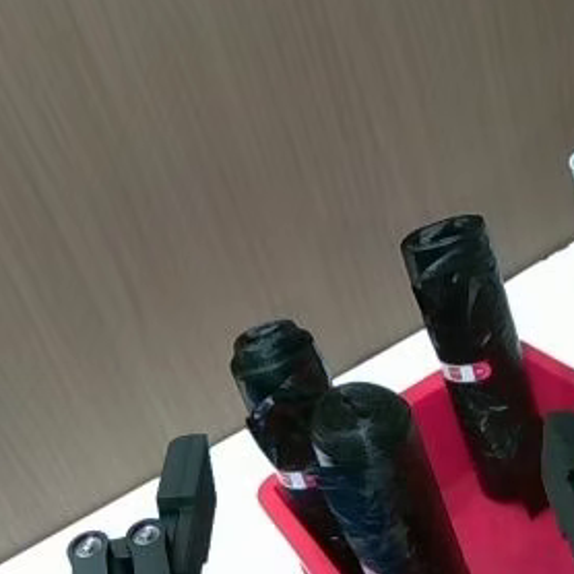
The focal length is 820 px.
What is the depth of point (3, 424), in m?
0.533
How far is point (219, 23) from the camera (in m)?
0.549
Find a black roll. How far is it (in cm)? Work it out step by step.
Location: (374, 473)
Endpoints: (341, 525), (438, 490)
Apparent size = sqrt((438 - 341)**2 + (525 - 490)**2) = 103 px
Physical size ~ 3.9 cm
Depth = focal length * physical size / apparent size = 820 * 3.9 / 103 = 31.0 cm
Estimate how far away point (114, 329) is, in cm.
55.5
